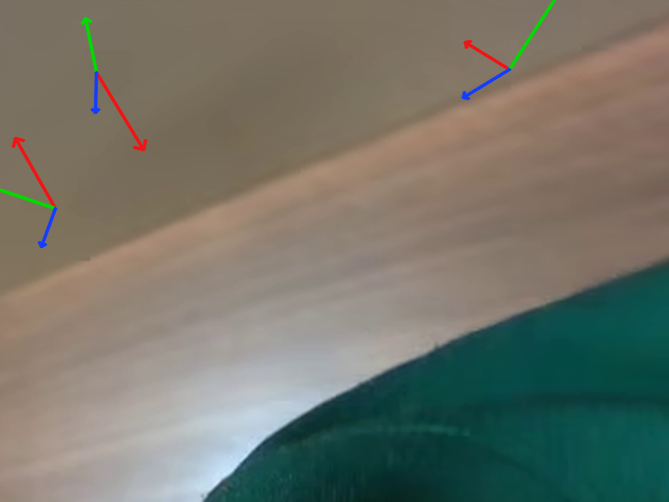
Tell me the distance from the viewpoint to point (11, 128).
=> 44 cm
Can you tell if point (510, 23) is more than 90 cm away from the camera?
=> no
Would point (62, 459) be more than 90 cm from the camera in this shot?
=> no
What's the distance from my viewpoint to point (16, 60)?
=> 38 cm
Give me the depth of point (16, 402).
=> 61 cm
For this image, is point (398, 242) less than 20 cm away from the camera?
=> no
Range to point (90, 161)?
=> 48 cm
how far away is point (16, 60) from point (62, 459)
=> 33 cm
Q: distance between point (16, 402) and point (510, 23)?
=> 51 cm
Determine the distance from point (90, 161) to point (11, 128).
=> 6 cm
